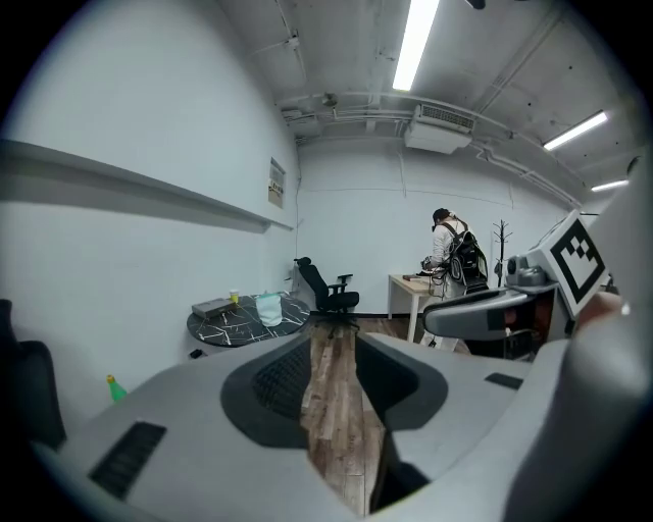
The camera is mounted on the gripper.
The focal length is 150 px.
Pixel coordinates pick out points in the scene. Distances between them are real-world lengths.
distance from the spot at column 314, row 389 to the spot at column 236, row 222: 162 cm
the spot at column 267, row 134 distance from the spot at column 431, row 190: 251 cm
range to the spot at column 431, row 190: 216 cm
